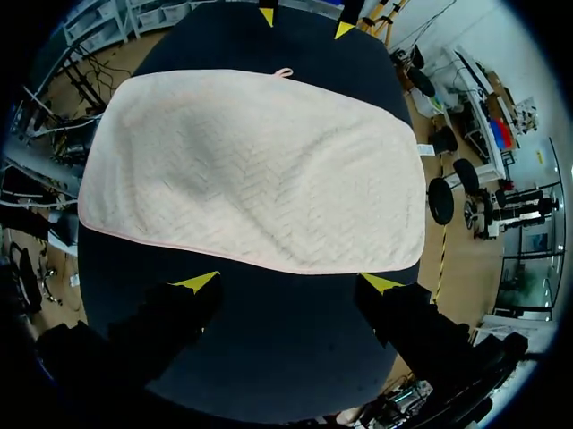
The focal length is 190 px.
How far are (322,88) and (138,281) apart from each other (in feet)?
1.54

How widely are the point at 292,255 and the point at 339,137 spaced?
0.21 meters

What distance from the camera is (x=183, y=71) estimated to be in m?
0.24

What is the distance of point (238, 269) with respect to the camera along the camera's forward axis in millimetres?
242

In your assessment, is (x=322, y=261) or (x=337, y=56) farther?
(x=337, y=56)

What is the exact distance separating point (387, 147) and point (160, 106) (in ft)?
1.43

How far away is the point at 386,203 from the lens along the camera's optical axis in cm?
30.6

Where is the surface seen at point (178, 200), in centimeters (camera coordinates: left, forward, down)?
(15.7, 23.0, -1.7)

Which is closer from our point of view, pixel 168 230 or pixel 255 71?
pixel 168 230

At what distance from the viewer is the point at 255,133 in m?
0.27

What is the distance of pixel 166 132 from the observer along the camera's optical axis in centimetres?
23.7

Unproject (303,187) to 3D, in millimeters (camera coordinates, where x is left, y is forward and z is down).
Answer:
(-17, 272, -37)

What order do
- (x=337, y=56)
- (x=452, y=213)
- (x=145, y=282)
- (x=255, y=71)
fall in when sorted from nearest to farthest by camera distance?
(x=145, y=282) < (x=255, y=71) < (x=337, y=56) < (x=452, y=213)

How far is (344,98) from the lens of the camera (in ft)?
1.03

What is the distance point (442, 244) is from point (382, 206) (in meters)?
1.53

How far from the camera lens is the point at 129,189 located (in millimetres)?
210

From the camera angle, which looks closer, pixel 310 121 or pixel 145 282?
pixel 145 282

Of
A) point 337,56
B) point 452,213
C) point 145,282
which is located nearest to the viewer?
point 145,282

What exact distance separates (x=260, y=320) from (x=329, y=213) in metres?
0.19

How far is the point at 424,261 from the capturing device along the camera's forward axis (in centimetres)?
117.2

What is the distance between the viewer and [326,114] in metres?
0.30

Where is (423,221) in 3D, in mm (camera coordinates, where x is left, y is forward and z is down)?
(-276, 325, 18)

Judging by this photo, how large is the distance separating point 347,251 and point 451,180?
1579mm
